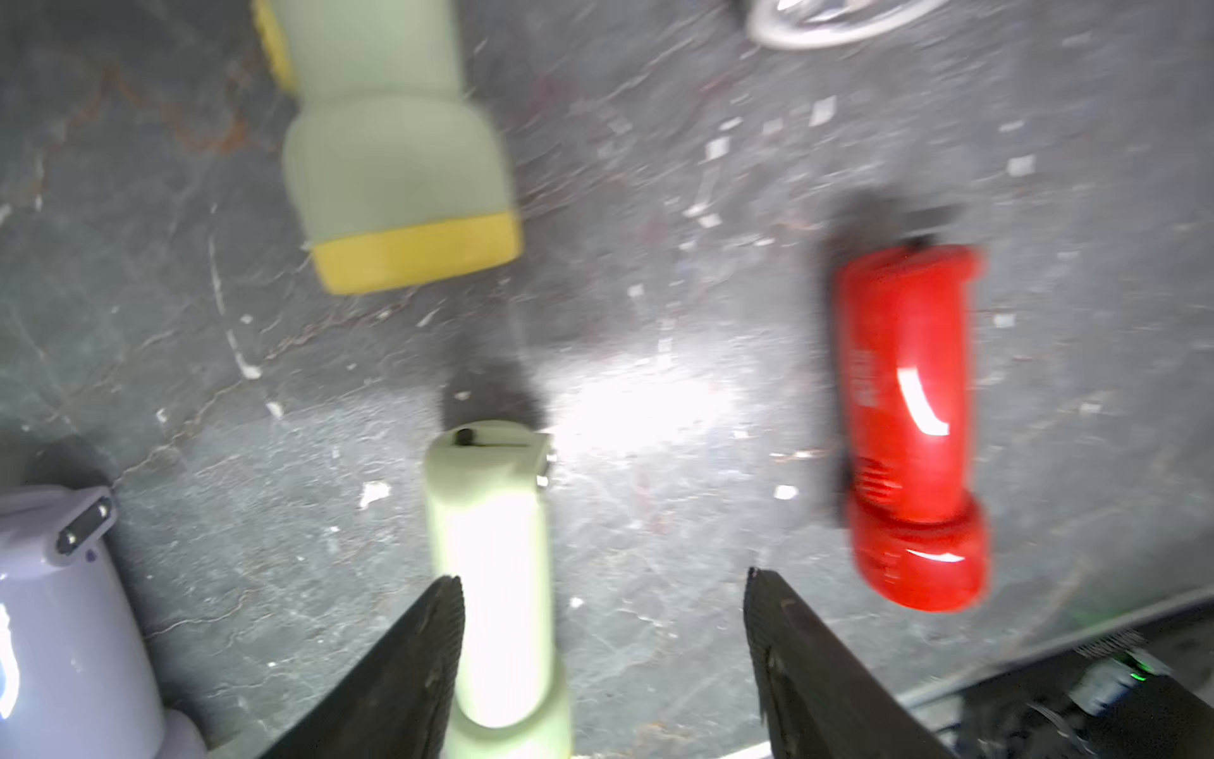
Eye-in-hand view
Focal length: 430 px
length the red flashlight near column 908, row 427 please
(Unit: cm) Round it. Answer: around 12 centimeters
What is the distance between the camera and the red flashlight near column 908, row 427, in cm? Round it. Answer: Its depth is about 14 centimeters.
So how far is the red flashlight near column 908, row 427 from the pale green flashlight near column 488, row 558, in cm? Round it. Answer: They're about 14 centimeters apart.
